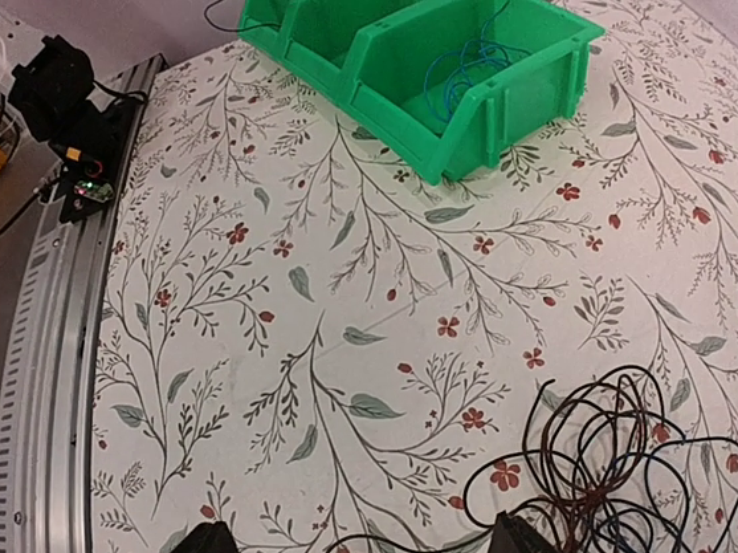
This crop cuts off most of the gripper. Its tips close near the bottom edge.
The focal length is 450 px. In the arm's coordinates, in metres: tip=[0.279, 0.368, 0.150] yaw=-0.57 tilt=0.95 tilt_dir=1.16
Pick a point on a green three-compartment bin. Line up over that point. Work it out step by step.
Green three-compartment bin: pixel (367, 51)
Going straight down, the gripper lands at: (419, 535)
Gap right in the image ≈ 0.000 m
Gap up in the image ≈ 0.319 m
Image right, in the arm's axes = (cos(yaw), sin(yaw)) = (cos(-0.57), sin(-0.57)) = (0.842, -0.540)
Image up, in the arm's axes = (-sin(yaw), cos(yaw)) = (0.540, 0.842)
Move = gap right × image right + gap up × image up = 0.000 × (0.842, -0.540) + 0.319 × (0.540, 0.842) = (0.172, 0.269) m
Target = tip + move = (0.279, 0.368) + (0.172, 0.269) = (0.451, 0.637) m
Distance to move = √(0.172² + 0.269²) = 0.319 m
Lined up already (within 0.02 m)? 0.319 ≥ 0.02, so no
